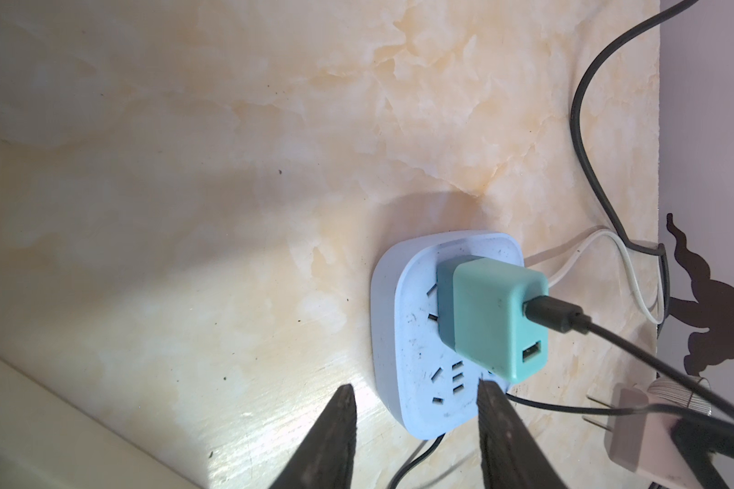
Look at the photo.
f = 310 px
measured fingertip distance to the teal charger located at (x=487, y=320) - 4.7cm
